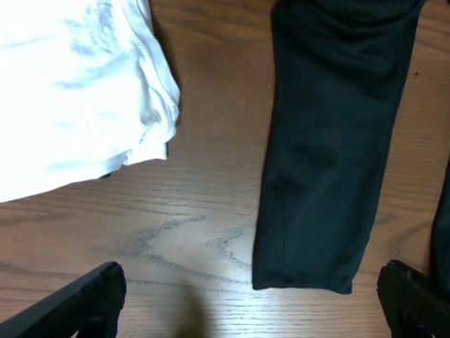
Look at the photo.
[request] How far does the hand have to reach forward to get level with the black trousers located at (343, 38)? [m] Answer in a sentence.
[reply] The axial distance from the jaws to the black trousers located at (343, 38) is 0.274 m.
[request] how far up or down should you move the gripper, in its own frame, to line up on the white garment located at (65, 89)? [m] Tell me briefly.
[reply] It's 0.024 m up in the gripper's frame.
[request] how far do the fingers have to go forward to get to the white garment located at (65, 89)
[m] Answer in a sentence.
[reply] Along the gripper's pointing direction, the white garment located at (65, 89) lies ahead of the fingertips by 0.166 m.
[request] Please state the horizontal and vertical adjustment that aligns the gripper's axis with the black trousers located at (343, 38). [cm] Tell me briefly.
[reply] Go 9.4 cm right and 5.5 cm up.
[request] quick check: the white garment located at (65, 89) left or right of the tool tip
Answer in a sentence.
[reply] To reach the white garment located at (65, 89), the hand has to go left.
